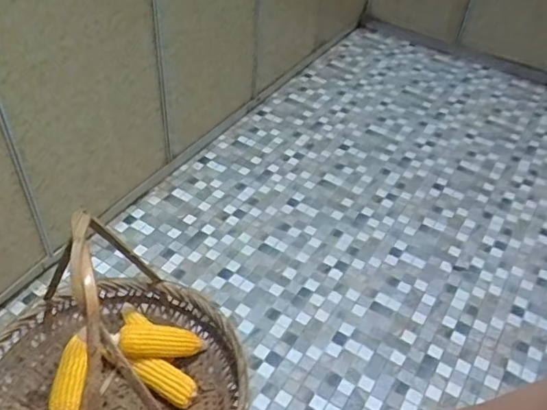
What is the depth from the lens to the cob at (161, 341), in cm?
95.9
